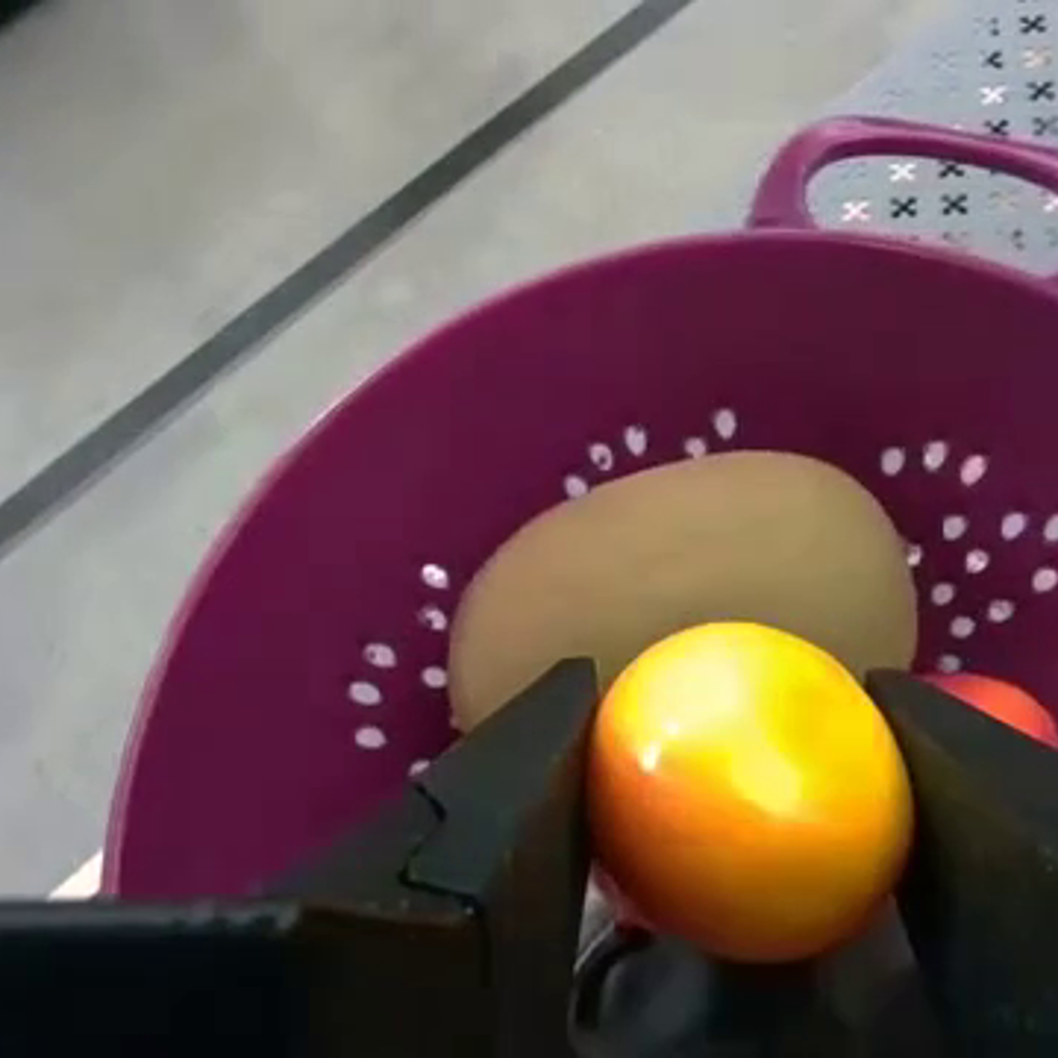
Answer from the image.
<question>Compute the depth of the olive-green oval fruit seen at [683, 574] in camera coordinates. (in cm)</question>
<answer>12.9cm</answer>
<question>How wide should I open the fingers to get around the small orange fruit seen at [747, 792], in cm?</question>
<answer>2.7cm</answer>
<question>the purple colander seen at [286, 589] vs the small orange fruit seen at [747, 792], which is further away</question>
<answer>the purple colander</answer>
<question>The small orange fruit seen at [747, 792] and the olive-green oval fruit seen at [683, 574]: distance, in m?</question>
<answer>0.058m</answer>
